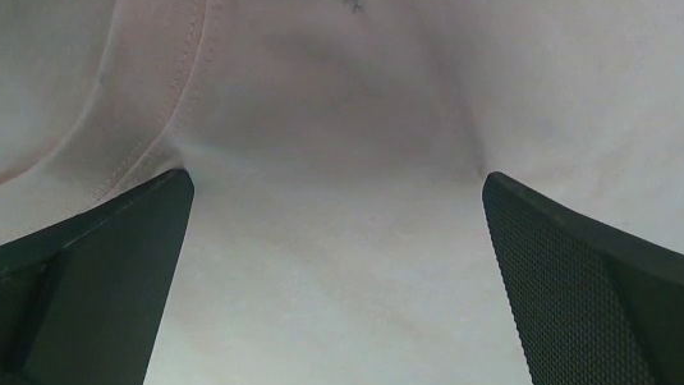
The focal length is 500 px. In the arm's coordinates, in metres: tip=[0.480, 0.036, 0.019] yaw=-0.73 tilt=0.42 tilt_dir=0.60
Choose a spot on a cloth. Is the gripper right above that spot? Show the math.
Cloth: at (343, 14)
Where the gripper would land: (331, 173)
Offset right in the image: about 0.003 m
Offset up in the image: about 0.049 m
Image right, in the arm's axes = (cos(yaw), sin(yaw)) = (cos(-0.73), sin(-0.73)) = (0.745, -0.667)
Image up, in the arm's axes = (-sin(yaw), cos(yaw)) = (0.667, 0.745)
Move = offset right * image right + offset up * image up = 0.003 * (0.745, -0.667) + 0.049 * (0.667, 0.745) = (0.035, 0.035) m
Goal = tip + move = (0.480, 0.036) + (0.035, 0.035) = (0.515, 0.071) m
Distance to move = sqrt(0.035^2 + 0.035^2) = 0.049 m
Lined up (within 0.02 m)? 0.049 >= 0.02, so no
